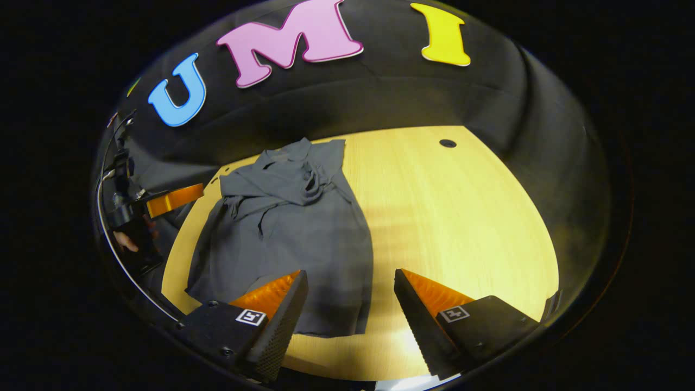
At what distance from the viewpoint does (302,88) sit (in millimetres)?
386

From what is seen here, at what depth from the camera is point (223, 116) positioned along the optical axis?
16.46 inches

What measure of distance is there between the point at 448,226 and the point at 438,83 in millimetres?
457

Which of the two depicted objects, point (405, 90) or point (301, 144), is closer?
point (405, 90)

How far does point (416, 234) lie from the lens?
285 mm

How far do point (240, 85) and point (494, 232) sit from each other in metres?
0.74

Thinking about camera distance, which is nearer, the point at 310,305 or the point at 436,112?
the point at 310,305

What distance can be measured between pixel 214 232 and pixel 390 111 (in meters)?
0.67

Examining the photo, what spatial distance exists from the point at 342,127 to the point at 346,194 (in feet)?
1.07

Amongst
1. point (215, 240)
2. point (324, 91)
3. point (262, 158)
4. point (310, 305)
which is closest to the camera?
point (310, 305)

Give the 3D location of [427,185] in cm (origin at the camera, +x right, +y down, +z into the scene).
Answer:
(17.4, -3.5, 35.6)

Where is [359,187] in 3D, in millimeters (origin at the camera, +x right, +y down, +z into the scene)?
(26, -33, 400)

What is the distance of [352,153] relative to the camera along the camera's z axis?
0.51 m

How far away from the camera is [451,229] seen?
27.2 centimetres

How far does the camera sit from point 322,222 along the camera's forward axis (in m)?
0.34

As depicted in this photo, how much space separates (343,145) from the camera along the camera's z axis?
518 millimetres

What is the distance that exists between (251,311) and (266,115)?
1.945ft

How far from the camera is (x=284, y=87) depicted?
1.217ft

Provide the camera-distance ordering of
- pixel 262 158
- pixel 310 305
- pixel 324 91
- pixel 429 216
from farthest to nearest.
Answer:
pixel 262 158 → pixel 324 91 → pixel 429 216 → pixel 310 305

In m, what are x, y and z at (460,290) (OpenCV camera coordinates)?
(0.173, 0.159, 0.192)

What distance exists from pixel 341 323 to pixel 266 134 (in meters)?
0.66

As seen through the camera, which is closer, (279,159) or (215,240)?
(215,240)

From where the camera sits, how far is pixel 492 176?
323 mm
